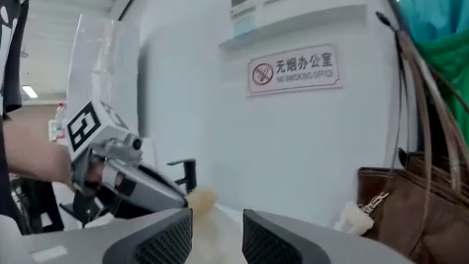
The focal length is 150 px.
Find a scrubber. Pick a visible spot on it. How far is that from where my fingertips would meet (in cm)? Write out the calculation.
Where the fingertips would meet: pixel (210, 209), depth ~ 10.7 cm
Scrubber: pixel (202, 199), depth ~ 16.6 cm
Forward = object depth - fingertip depth = 16.6 - 10.7 = 5.9 cm
Right of the fingertips ~ -1.3 cm
Down from the fingertips ~ 1.7 cm
Distance = sqrt(forward**2 + right**2 + down**2) = sqrt(5.9**2 + (-1.3)**2 + 1.7**2) = 6.3 cm
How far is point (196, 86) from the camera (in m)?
0.564
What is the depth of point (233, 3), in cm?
37.6
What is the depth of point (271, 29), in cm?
34.3
